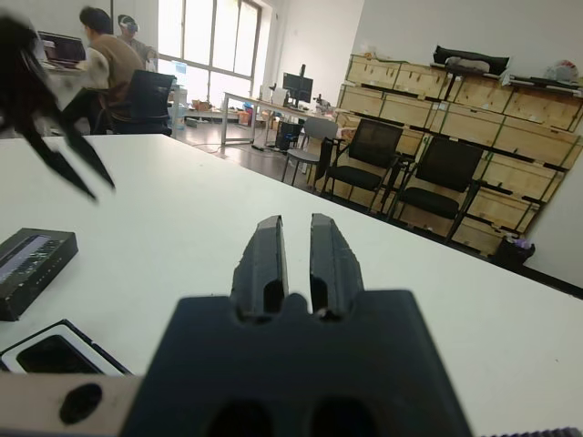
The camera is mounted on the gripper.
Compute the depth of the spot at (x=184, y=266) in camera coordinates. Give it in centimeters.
The depth is 33.6cm.
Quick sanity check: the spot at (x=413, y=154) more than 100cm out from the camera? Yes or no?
yes
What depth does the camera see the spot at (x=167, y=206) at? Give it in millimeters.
Maybe 469mm.
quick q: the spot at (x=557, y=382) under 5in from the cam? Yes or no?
no
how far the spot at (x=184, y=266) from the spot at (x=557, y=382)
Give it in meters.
0.456m
